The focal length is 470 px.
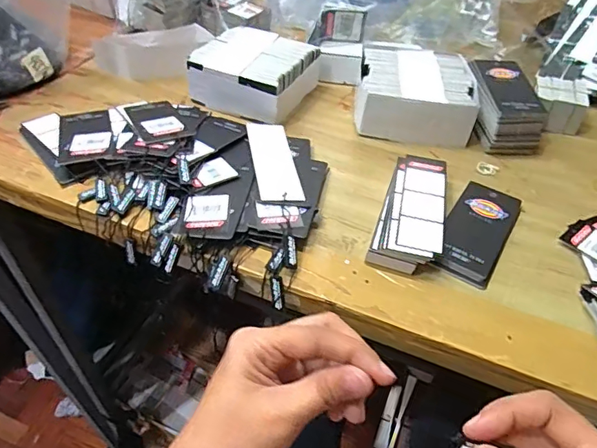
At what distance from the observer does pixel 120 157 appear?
1.410 ft

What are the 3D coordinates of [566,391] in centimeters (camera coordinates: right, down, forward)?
(17.6, 11.0, 30.7)

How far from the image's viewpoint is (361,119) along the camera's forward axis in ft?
1.599

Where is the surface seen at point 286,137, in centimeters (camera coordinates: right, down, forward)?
(-1.2, -8.7, 47.5)

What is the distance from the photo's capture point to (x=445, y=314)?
34.9 cm

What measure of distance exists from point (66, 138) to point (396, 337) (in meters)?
0.356

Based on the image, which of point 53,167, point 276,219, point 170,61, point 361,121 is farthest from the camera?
point 170,61

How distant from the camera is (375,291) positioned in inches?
14.08

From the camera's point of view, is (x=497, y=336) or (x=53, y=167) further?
(x=53, y=167)

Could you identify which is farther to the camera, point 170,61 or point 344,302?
point 170,61

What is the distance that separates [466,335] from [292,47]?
1.188 ft

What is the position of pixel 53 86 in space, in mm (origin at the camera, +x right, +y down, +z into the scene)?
(-285, -160, 546)

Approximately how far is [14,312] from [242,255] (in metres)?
0.441

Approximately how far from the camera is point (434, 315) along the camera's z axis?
348 mm

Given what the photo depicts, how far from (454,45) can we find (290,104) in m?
0.233

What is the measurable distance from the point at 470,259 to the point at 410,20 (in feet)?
1.303

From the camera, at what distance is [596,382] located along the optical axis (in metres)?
0.312

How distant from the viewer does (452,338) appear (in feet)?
1.096

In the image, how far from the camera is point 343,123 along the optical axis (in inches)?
20.70

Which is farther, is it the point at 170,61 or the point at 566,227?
the point at 170,61

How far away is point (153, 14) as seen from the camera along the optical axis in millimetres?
601

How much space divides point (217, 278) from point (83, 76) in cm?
36.0

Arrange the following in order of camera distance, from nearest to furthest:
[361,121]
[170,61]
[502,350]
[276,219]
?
[502,350]
[276,219]
[361,121]
[170,61]
